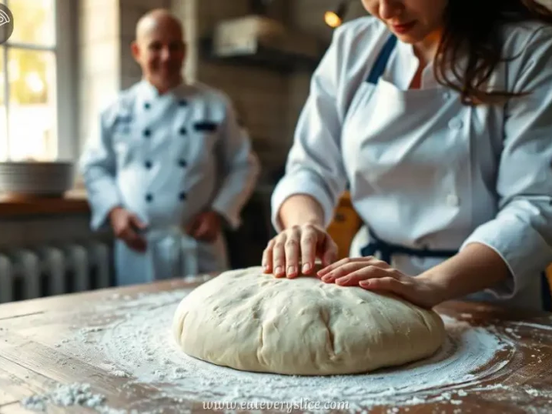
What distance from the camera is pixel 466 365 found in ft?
3.12

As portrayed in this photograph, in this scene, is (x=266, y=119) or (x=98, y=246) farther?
(x=266, y=119)

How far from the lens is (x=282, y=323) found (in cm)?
97

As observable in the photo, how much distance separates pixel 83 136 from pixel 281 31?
1.12 m

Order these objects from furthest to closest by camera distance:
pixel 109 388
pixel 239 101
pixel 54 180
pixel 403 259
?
1. pixel 239 101
2. pixel 54 180
3. pixel 403 259
4. pixel 109 388

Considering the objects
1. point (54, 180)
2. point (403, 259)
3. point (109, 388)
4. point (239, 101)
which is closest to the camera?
point (109, 388)

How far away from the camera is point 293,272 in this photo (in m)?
1.14

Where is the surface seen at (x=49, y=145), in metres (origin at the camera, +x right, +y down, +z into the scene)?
(-1.10, -0.30, 3.10)

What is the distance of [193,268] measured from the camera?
2.63m

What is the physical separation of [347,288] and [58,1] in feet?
8.38

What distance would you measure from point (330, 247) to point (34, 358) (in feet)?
1.88

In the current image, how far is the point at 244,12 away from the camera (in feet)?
11.5

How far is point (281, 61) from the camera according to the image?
11.4ft

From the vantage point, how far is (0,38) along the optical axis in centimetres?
257

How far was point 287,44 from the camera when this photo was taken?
3.23m

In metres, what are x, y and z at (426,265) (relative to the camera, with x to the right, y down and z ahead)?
(0.32, 0.12, 1.37)

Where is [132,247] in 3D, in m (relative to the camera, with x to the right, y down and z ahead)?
(-0.59, 0.17, 2.62)

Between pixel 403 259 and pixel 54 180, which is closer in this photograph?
pixel 403 259

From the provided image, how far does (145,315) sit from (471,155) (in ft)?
2.37

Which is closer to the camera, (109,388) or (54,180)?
(109,388)

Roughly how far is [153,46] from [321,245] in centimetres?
162

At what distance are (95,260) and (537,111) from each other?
210cm

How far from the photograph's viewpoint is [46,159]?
2701 millimetres
